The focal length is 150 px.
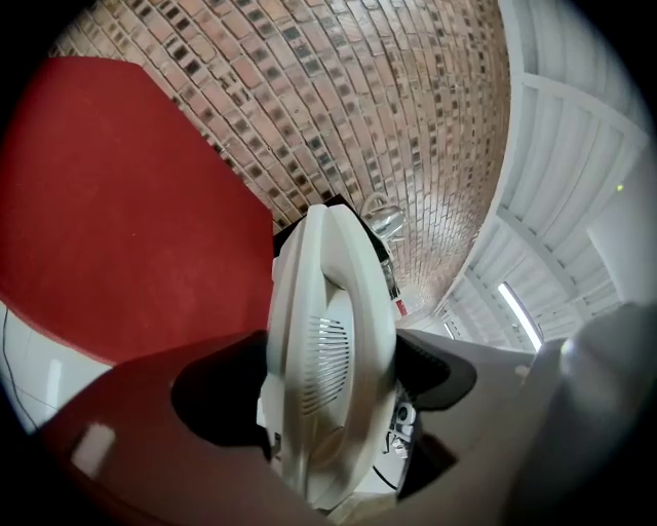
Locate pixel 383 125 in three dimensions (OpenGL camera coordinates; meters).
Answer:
(0.213, 0.533, -0.475)

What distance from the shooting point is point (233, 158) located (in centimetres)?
43.9

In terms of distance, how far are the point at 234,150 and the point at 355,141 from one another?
1.469 feet

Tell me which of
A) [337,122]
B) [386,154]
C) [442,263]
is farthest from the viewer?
[442,263]

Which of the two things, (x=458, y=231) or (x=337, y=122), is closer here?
(x=337, y=122)

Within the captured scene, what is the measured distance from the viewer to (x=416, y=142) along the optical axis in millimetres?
544

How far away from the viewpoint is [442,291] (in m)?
2.61

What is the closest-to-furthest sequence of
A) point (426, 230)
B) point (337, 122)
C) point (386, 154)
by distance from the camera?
1. point (337, 122)
2. point (386, 154)
3. point (426, 230)

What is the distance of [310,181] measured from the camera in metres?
0.60

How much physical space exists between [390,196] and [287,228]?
1.828 ft

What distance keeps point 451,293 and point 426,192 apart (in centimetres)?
285.1

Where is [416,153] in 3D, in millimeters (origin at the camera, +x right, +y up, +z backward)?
(412, 511, -589)

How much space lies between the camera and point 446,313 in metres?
3.21

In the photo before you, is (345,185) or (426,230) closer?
(345,185)

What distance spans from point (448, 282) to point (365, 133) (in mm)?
2804

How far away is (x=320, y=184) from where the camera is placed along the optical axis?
618 mm

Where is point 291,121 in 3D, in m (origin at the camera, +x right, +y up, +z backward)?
(-0.128, 0.469, -0.407)

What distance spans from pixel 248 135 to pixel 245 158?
8.5 centimetres

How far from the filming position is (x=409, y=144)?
1.803 feet

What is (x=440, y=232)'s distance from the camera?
112.9cm

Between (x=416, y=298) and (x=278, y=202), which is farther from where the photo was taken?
(x=416, y=298)

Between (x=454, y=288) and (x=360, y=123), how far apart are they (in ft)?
10.56

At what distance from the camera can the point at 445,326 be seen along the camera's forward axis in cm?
355.9
